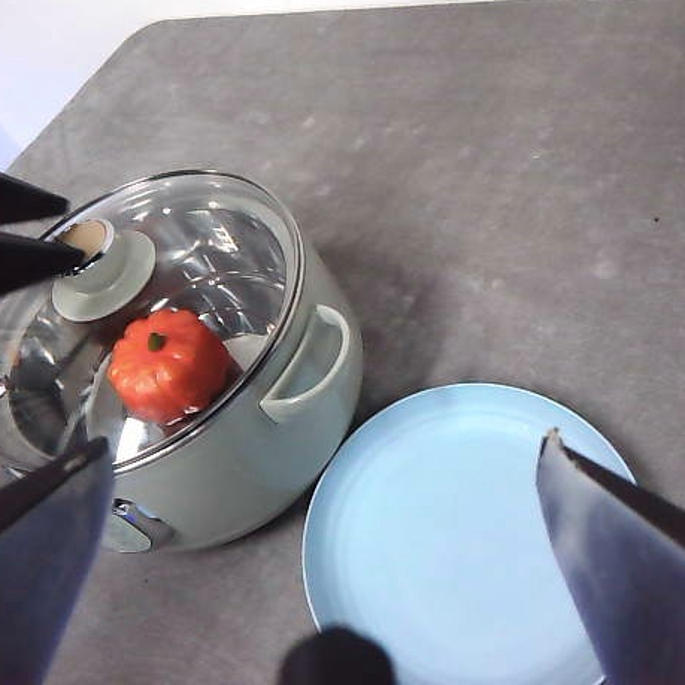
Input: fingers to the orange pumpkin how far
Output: roughly 33.0 cm
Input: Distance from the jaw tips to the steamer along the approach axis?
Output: The steamer is 20.4 cm ahead.
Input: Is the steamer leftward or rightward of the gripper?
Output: Left!
